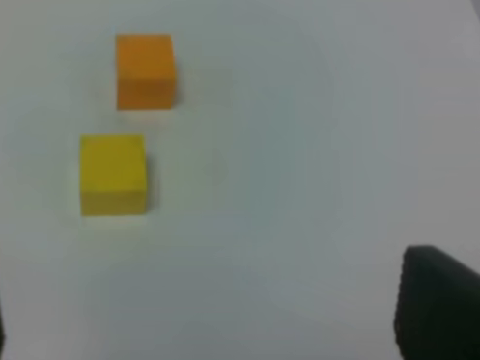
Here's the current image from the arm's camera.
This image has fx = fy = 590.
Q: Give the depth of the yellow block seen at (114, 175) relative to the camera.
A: Around 14.0 in.
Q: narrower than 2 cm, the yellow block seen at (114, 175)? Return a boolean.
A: False
